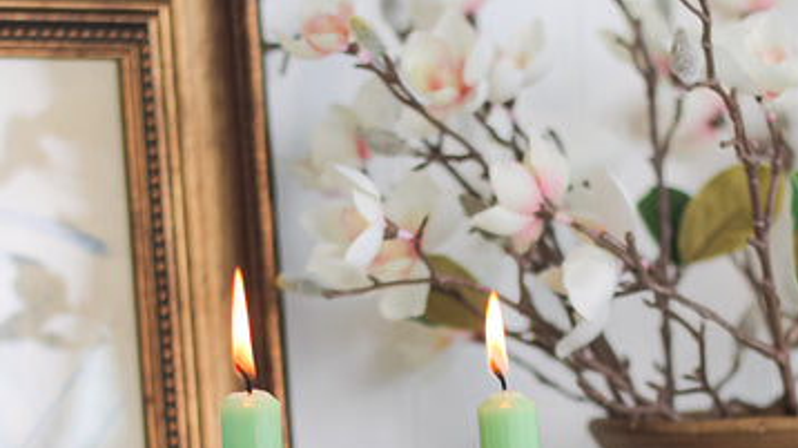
Determine whether the white magnolia flower near (380,239) is narrower than 0.051 metres. Return JSON. -> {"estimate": false}
Edge to edge, how wide is the green leaf near (723,215) in meters? Return JSON. -> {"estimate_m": 0.03}
Before I go further, how long is the lit candle flame near (241,333) in meters? Return JSON. -> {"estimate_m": 0.04}
What's the distance from my viewpoint to the white magnolia flower near (380,239) in meters? Return JSON. -> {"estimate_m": 1.20}
